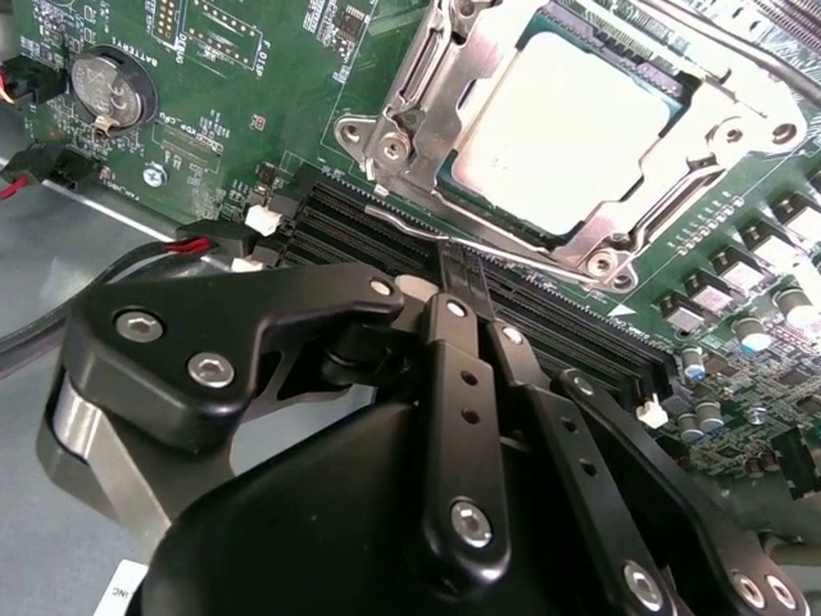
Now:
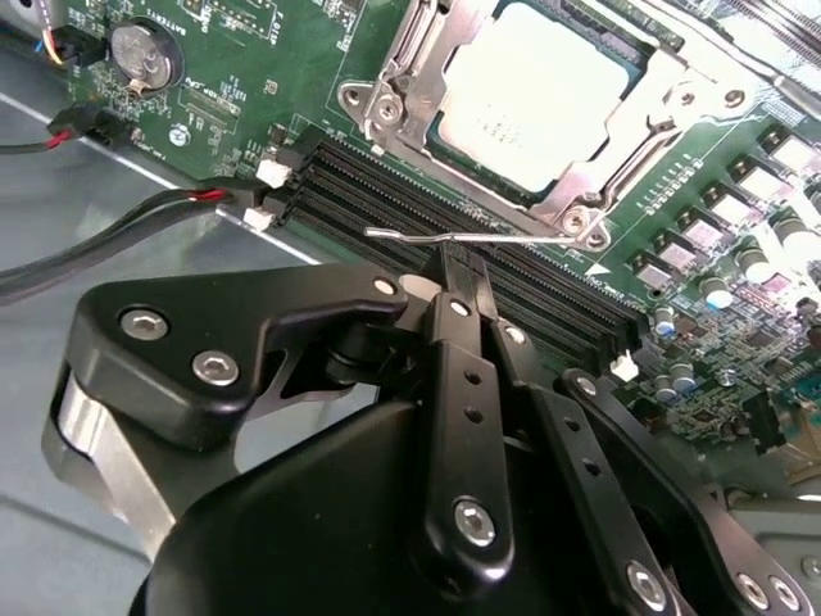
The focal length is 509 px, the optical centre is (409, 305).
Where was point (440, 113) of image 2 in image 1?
[453, 152]
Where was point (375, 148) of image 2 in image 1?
[378, 188]
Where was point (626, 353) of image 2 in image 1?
[654, 398]
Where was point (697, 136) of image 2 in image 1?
[740, 173]
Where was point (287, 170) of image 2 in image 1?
[280, 215]
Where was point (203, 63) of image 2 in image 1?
[179, 96]
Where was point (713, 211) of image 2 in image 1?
[754, 252]
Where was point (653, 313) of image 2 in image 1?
[681, 354]
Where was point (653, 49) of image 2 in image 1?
[698, 82]
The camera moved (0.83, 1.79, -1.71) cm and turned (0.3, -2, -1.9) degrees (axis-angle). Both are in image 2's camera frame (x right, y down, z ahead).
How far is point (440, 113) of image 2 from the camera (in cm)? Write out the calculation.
Match in image 1: (453, 152)
Lens distortion: small
Without the rotation = (453, 152) rotated by (-0.3, 2, 1.9) degrees = (476, 156)
Parallax in y = 156 - 113 = 43 px
Pixels from centre = 156 - 305 = -149 px
Depth = (focal length * move down - pixels from centre * move ahead) / parallax = (509 * 1.79 - (-149) * (-1.71)) / 43 = (911.11 - 254.79) / 43 = 656.32 / 43 = 15.3 cm
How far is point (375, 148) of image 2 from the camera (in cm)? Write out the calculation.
Match in image 1: (378, 188)
Lens distortion: small
Without the rotation = (378, 188) rotated by (-0.3, 2, 1.9) degrees = (400, 190)
Parallax in y = 190 - 148 = 42 px
Pixels from centre = 190 - 305 = -115 px
Depth = (focal length * move down - pixels from centre * move ahead) / parallax = (509 * 1.79 - (-115) * (-1.71)) / 42 = (911.11 - 196.65) / 42 = 714.46 / 42 = 17.0 cm
